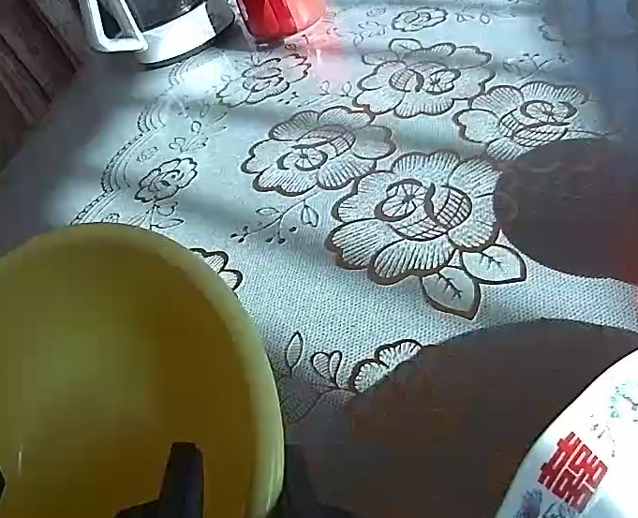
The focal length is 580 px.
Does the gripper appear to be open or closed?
The gripper appears to be open, although only parts of it are visible.
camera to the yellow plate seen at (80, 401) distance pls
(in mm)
156 mm.
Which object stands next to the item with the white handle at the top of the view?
A red object stands next to the item with the white handle.
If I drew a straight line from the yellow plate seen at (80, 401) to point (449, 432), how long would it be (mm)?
151 mm.
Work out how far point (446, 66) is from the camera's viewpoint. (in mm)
446 mm.
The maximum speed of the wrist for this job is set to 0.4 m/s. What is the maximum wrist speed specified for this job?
The maximum wrist speed specified is 0.4 m/s.
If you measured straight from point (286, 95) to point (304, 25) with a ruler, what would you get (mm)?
132 mm.
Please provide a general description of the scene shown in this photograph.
The photograph shows a table covered with a pale cloth bearing a dark-outlined floral pattern, with sunlight and shadows falling across it. Several objects stand around the edges of the view, including a large yellow bowl, a white item with a red character on it, a red object and a white-handled object. Dark parts, apparently of a gripper, are visible at the lower edge.
